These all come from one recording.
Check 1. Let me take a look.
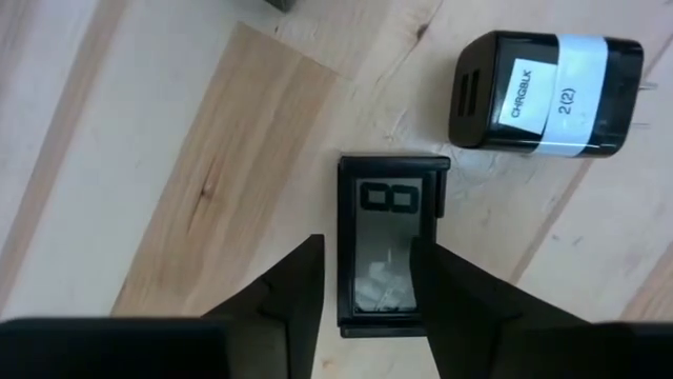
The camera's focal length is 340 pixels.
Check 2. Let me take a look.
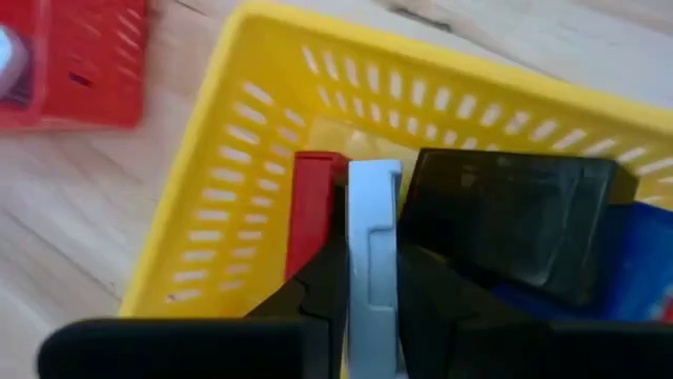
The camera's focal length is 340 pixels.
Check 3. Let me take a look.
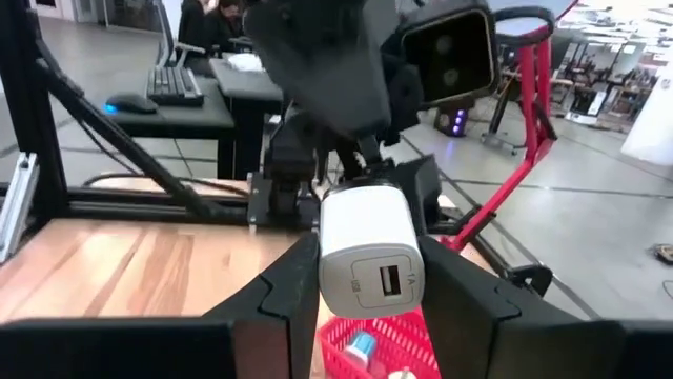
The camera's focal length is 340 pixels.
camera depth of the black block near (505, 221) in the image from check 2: 3.7 in
